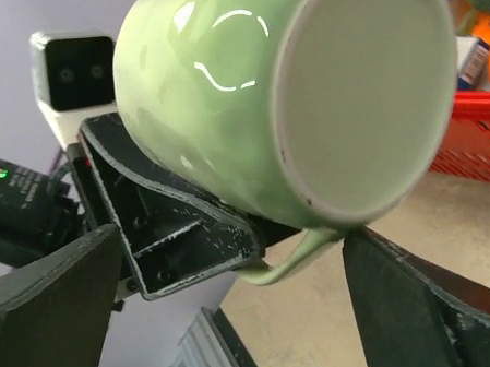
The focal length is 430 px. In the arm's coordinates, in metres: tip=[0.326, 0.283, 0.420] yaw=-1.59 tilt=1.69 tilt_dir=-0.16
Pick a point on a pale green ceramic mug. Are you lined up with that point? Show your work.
Pale green ceramic mug: pixel (285, 67)
Going straight down, the gripper lands at: (286, 265)
Offset right in the picture ≈ 0.059 m
Offset up in the picture ≈ -0.016 m (as if seen from straight overhead; perspective puts the point's pixel above the landing spot)
Picture right, in the arm's axes = (cos(yaw), sin(yaw)) = (cos(-1.59), sin(-1.59)) = (-0.019, -1.000)
Picture up, in the arm's axes = (-sin(yaw), cos(yaw)) = (1.000, -0.019)
Move = offset right × picture right + offset up × picture up = 0.059 × (-0.019, -1.000) + (-0.016) × (1.000, -0.019) = (-0.017, -0.059) m
New position = tip + move = (0.326, 0.283) + (-0.017, -0.059) = (0.309, 0.224) m
Length of the move = √((-0.017)² + (-0.059)²) = 0.061 m
Lined up (within 0.02 m)? 0.061 ≥ 0.02, so no
